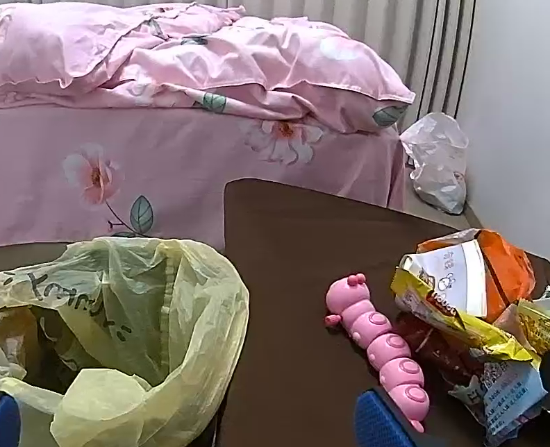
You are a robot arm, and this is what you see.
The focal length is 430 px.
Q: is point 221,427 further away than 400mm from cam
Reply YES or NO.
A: NO.
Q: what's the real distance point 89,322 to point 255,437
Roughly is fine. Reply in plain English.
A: approx 216mm
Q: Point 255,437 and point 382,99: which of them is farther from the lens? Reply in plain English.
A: The farther one is point 382,99.
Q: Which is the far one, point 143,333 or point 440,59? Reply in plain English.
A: Point 440,59, it's more distant.
